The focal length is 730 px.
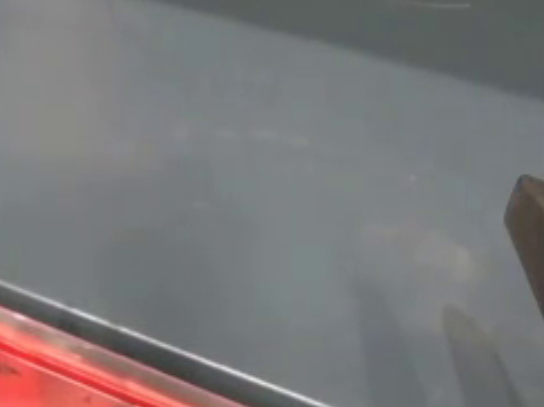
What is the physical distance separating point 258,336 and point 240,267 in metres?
0.021

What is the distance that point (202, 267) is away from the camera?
0.189m

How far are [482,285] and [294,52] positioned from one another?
10.3 centimetres

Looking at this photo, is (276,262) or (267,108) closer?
(276,262)

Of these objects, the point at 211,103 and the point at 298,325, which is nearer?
the point at 298,325

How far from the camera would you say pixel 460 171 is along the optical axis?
22.2 cm

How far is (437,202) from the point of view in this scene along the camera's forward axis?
21.2 centimetres

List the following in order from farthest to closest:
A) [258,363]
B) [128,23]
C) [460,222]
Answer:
1. [128,23]
2. [460,222]
3. [258,363]

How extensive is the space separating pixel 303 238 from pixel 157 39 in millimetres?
96

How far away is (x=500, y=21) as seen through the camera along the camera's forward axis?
275 millimetres

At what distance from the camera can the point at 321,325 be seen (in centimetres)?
18.1

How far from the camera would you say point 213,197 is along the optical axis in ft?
0.670

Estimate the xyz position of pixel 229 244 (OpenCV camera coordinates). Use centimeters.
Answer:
(-1.2, 1.1, 19.4)

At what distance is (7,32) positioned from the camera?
0.245 metres

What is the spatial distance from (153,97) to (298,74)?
4.9 cm

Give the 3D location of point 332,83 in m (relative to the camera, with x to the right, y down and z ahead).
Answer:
(0.019, -0.039, 0.243)

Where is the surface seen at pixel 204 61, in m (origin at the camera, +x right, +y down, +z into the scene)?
(-0.023, -0.047, 0.244)

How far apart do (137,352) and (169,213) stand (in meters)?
0.043

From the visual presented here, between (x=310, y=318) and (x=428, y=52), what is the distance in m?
0.119

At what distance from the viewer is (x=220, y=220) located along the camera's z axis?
7.86 inches

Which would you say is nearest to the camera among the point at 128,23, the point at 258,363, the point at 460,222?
the point at 258,363

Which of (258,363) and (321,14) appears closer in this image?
(258,363)

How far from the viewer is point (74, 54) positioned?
0.240 meters
